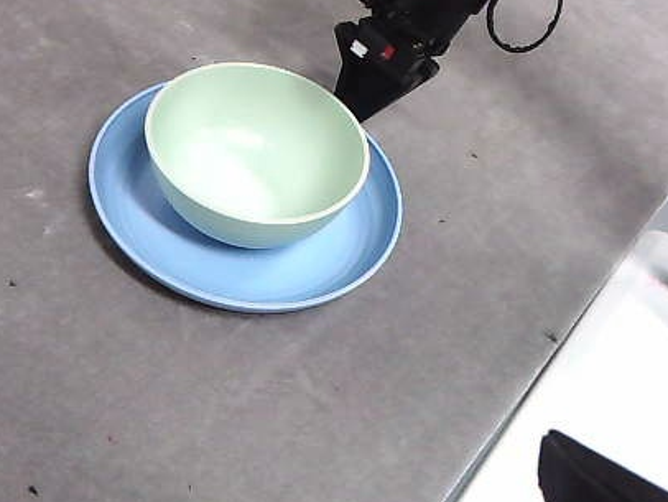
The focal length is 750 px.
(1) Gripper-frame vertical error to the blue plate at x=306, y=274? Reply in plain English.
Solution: In the gripper frame, the vertical correction needed to align with the blue plate at x=306, y=274 is 3.5 inches down.
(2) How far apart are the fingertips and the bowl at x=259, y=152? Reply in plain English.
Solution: The separation between the fingertips and the bowl measures 15.9 inches.
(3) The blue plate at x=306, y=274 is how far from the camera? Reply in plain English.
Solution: The camera depth at the blue plate is 18.0 inches.
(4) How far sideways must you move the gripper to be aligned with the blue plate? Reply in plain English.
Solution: The left/right displacement of the blue plate relative to the tool tip is 1.0 inches right.
